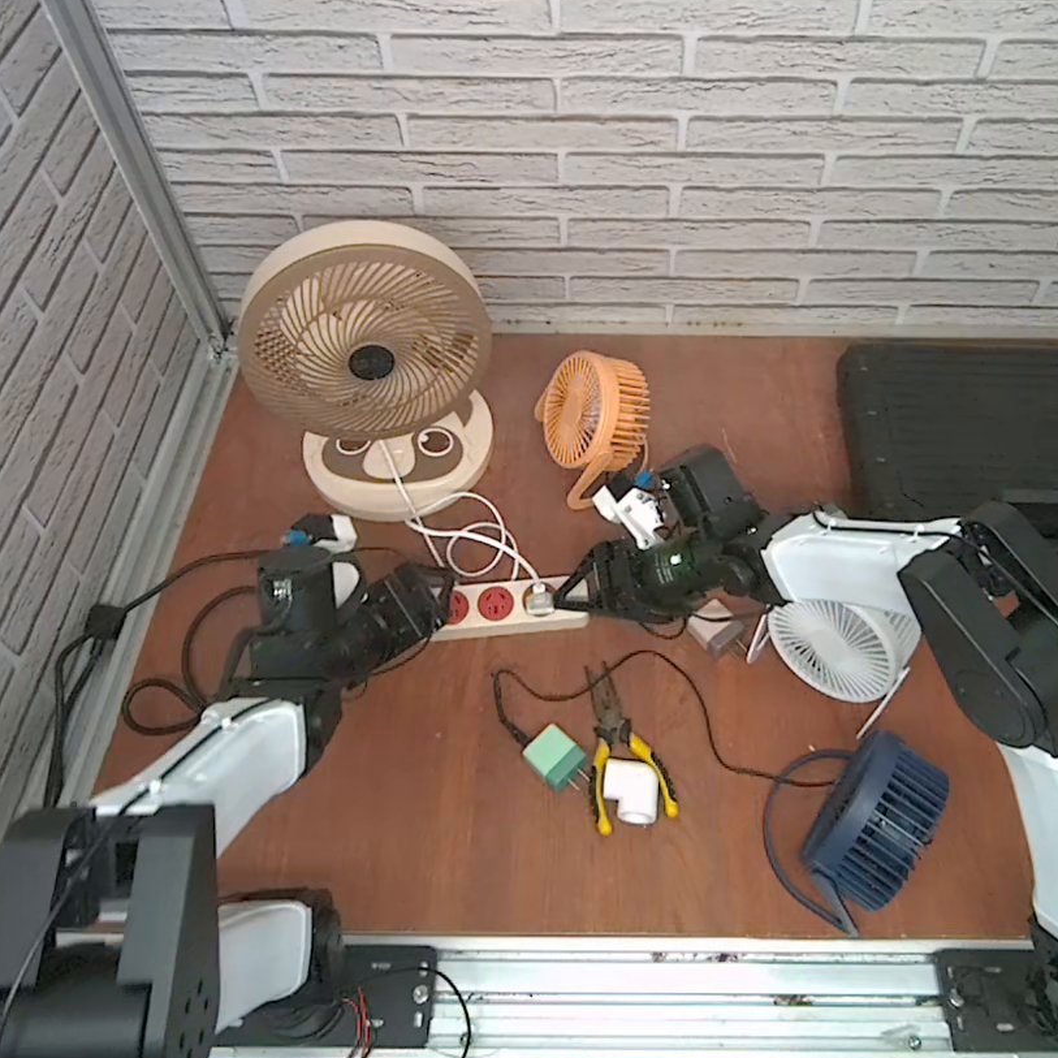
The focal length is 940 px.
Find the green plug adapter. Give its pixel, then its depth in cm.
(552, 754), 86.0 cm
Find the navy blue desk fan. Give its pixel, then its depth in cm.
(875, 821), 72.0 cm
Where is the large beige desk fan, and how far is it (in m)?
(371, 340), 0.873 m
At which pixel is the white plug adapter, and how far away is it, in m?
(633, 784), 0.842 m
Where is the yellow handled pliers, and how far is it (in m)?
(612, 733), 0.885 m
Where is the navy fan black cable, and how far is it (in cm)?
(824, 751), 88.6 cm
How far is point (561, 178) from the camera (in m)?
1.088
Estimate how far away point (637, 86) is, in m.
1.001
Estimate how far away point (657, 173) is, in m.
1.085
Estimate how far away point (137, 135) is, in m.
1.019
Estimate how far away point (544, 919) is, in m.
0.797
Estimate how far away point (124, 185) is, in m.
1.049
